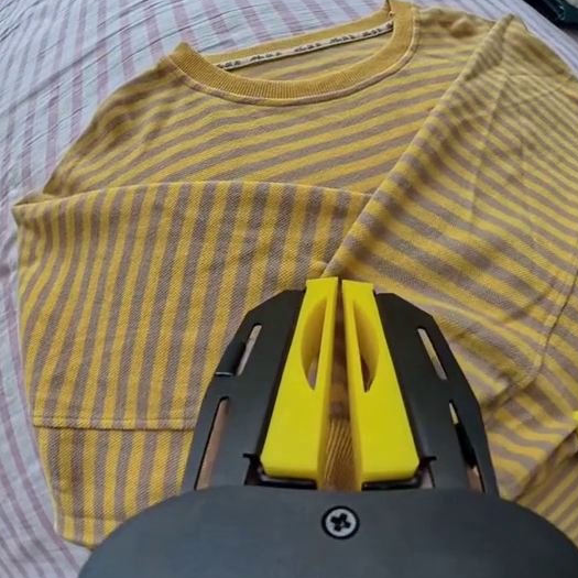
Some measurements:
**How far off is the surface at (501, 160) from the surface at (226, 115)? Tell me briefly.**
Somewhere around 228 mm.

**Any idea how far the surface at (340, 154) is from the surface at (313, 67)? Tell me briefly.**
Close to 107 mm.

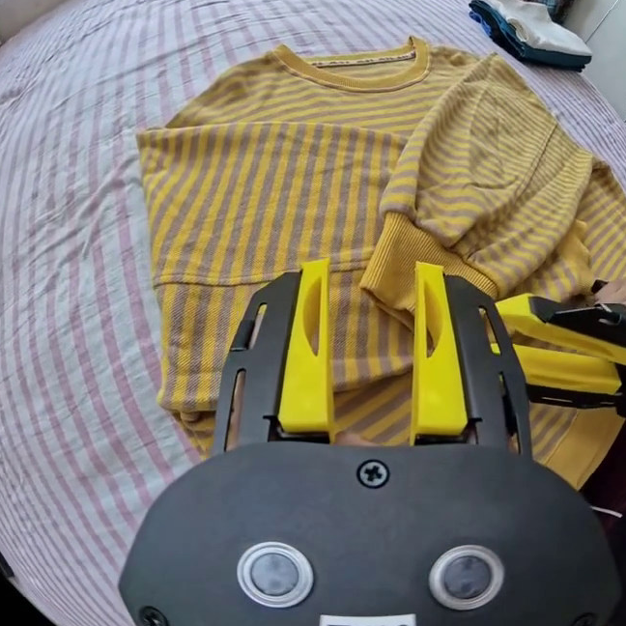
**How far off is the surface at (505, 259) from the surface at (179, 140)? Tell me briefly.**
Somewhere around 338 mm.

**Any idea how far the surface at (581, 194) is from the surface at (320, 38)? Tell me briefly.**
Close to 468 mm.

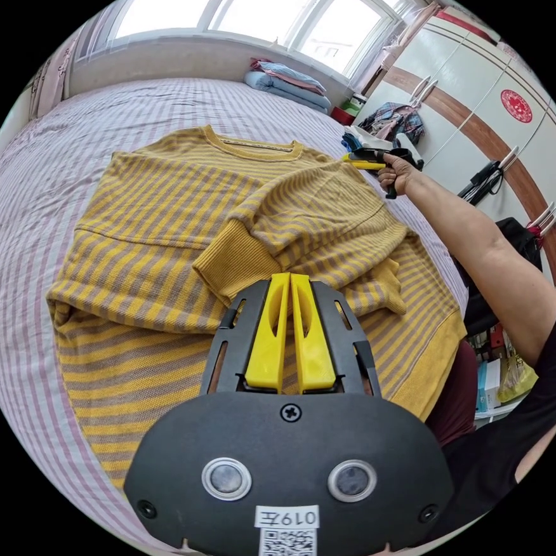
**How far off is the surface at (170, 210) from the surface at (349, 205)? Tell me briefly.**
Somewhere around 328 mm.

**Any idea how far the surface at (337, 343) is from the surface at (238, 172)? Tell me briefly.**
Close to 279 mm.

